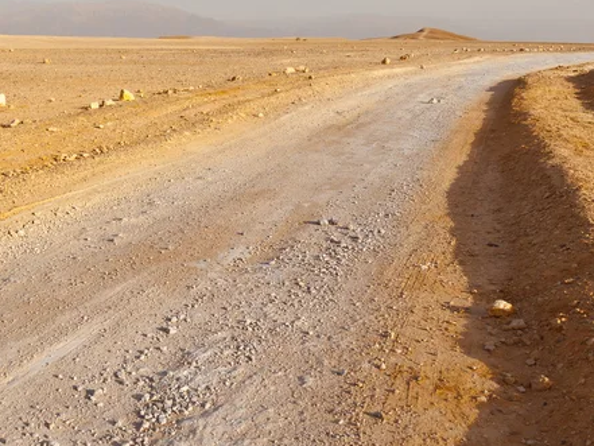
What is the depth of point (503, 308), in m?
6.004
